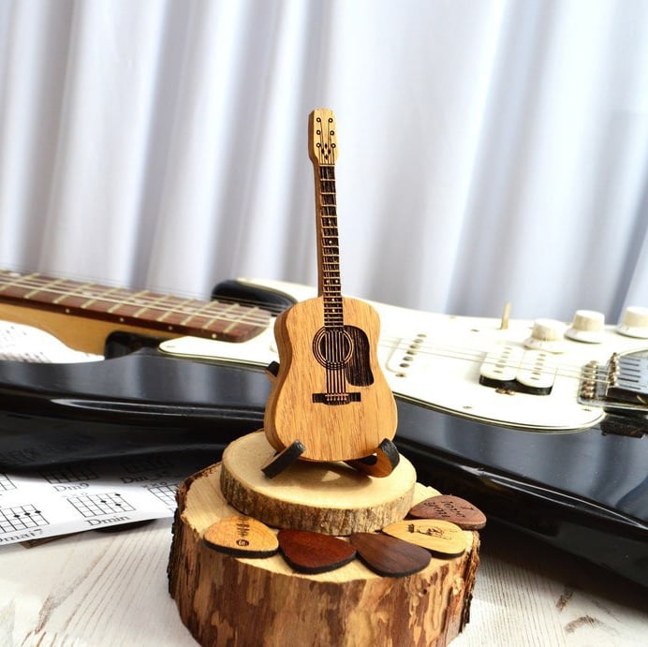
Tip to tip, the miniature wooden acoustic guitar at column 329, row 345 measures about thirteen centimetres.
The real-world length of the round wood log slice at column 313, row 491 comes to approximately seven centimetres.
The estimated length of the guitar pick at column 431, row 536 is three centimetres.
Of the guitar bridge at column 335, row 398 and the guitar neck at column 326, row 213, the one you would call bigger is the guitar neck.
